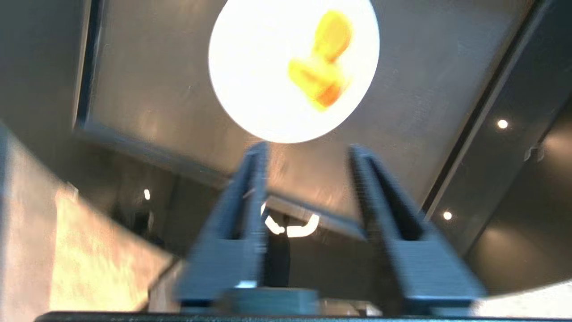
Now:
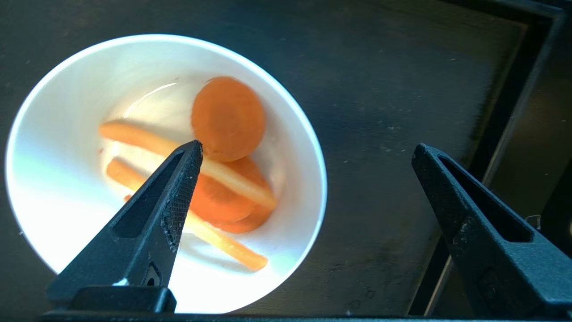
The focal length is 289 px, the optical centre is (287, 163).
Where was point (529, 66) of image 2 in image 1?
[526, 23]
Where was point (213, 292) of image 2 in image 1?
[292, 135]
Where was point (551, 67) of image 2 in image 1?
[549, 29]
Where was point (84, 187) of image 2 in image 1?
[231, 67]
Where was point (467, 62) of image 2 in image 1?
[480, 19]
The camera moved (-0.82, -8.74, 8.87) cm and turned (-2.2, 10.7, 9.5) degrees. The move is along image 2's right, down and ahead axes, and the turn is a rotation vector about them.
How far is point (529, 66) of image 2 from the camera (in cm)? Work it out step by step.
Same point in image 1: (526, 23)
Lens distortion: small
Corrected for the turn = (526, 23) rotated by (2.2, -10.7, -9.5) degrees = (427, -4)
Shift in x = 427 - 529 = -102 px
Pixels from centre = 427 - 287 = 140 px
Depth = (focal length * move right - pixels from centre * move ahead) / shift = (289 * (-0.82) - 140 * 8.87) / (-102) = (-236.98 - 1241.8) / (-102) = -1478.78 / (-102) = 14.5 cm
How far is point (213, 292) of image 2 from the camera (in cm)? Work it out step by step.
Same point in image 1: (292, 135)
Lens distortion: small
Corrected for the turn = (292, 135) rotated by (2.2, -10.7, -9.5) degrees = (232, 127)
Shift in y = 127 - 292 = -165 px
Pixels from centre = 127 - 163 = -36 px
Depth = (focal length * move down - pixels from centre * move ahead) / shift = (289 * (-8.74) - (-36) * 8.87) / (-165) = (-2525.86 - (-319.32)) / (-165) = -2206.54 / (-165) = 13.4 cm
